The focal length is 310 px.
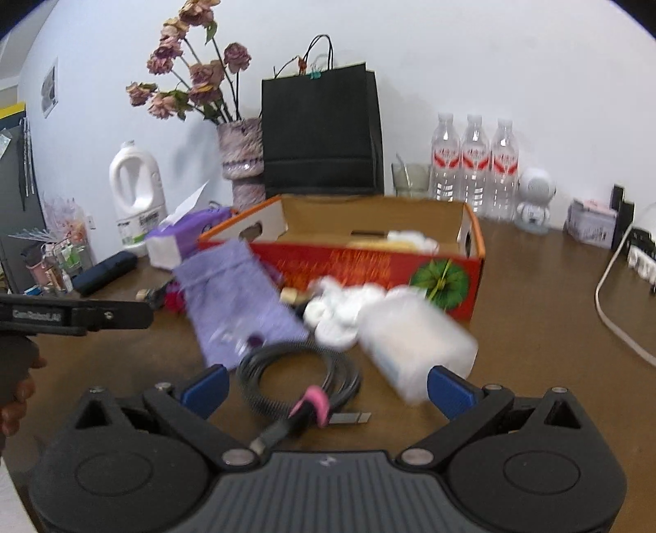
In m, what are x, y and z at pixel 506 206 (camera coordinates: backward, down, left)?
(-0.547, -0.187, -0.372)

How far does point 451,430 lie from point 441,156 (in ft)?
1.96

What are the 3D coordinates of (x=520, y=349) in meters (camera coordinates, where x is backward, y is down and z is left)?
(-0.239, 0.050, -0.176)

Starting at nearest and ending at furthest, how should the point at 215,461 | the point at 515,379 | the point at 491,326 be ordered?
the point at 215,461 → the point at 515,379 → the point at 491,326

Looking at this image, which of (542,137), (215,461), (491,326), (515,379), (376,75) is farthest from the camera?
(376,75)

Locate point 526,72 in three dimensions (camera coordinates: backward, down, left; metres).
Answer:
(-0.403, -0.461, -0.407)

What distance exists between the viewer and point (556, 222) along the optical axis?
53.7 cm

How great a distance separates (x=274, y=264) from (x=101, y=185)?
140.3 centimetres

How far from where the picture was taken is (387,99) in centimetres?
56.4

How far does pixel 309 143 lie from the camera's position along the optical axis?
57.5 cm

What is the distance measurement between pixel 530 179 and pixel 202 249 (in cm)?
59.0

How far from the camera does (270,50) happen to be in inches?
22.84

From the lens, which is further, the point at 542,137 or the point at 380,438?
the point at 542,137

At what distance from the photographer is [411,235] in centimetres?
35.6

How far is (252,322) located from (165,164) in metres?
0.92

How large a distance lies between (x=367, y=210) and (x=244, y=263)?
0.25m

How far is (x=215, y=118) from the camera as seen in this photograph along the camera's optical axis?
2.002 feet

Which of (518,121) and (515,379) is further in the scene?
(518,121)

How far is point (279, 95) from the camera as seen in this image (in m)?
0.55

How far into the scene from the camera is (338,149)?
0.56 meters

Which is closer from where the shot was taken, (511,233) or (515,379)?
(515,379)

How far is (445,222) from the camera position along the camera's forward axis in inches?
17.65

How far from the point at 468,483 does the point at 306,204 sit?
51.3cm
